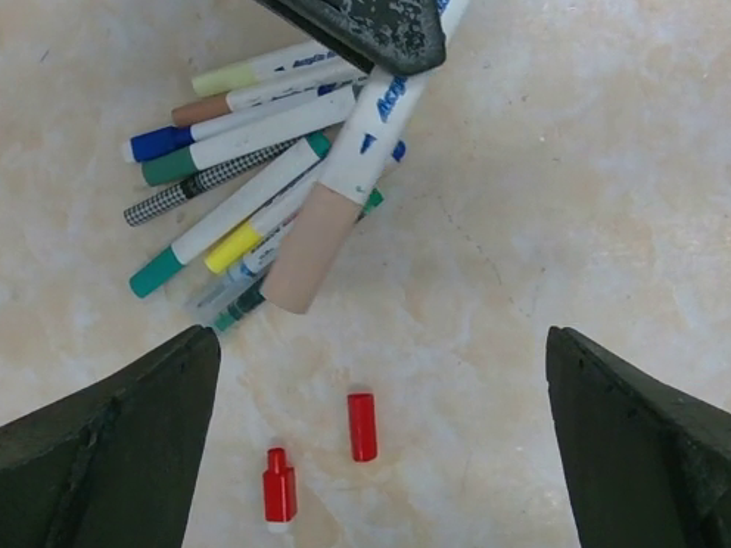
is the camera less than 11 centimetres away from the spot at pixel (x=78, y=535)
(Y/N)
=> Y
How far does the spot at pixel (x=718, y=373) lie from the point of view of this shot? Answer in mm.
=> 266 millimetres, roughly.
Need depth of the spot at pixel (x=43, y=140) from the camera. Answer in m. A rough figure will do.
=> The depth is 0.34 metres.
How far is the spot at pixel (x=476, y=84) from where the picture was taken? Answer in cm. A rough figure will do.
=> About 28 centimetres.
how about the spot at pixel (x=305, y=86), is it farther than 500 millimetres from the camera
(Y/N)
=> N
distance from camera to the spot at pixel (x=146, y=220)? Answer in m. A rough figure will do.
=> 0.32 metres.
